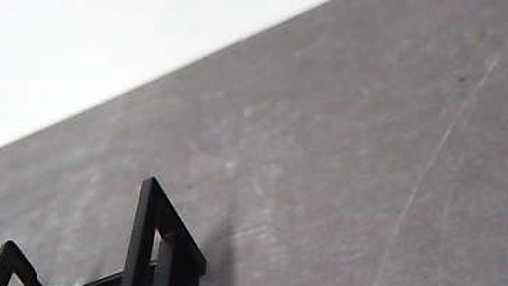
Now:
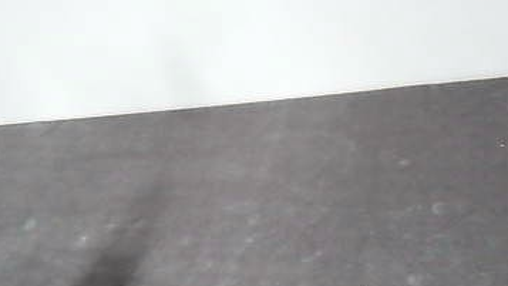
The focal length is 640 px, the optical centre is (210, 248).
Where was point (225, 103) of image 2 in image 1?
[72, 115]
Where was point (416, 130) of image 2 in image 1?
[229, 71]
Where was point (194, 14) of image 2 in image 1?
[15, 37]
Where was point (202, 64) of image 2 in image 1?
[39, 83]
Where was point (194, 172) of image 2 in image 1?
[43, 167]
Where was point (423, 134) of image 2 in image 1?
[234, 71]
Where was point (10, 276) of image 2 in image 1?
out of view
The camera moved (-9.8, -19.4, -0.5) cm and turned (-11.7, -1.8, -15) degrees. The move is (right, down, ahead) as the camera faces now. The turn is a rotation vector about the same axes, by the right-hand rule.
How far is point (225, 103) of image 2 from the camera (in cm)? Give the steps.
In image 1: (72, 115)
Lens distortion: small
Without the rotation = (72, 115) rotated by (11.7, 1.8, 15) degrees = (143, -59)
Disparity in y = -59 − 103 = -162 px
Pixels from centre = -59 − 248 = -307 px
Depth = (focal length × move down − pixels from centre × move ahead) ÷ disparity = (640 × (-19.4) − (-307) × (-0.5)) ÷ (-162) = (-12416 − 153.5) ÷ (-162) = -12569.5 ÷ (-162) = 77.6 cm
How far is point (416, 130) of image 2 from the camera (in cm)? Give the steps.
In image 1: (229, 71)
Lens distortion: small
Without the rotation = (229, 71) rotated by (11.7, 1.8, 15) degrees = (318, -64)
Disparity in y = -64 − 130 = -194 px
Pixels from centre = -64 − 248 = -312 px
Depth = (focal length × move down − pixels from centre × move ahead) ÷ disparity = (640 × (-19.4) − (-312) × (-0.5)) ÷ (-194) = (-12416 − 156) ÷ (-194) = -12572 ÷ (-194) = 64.8 cm
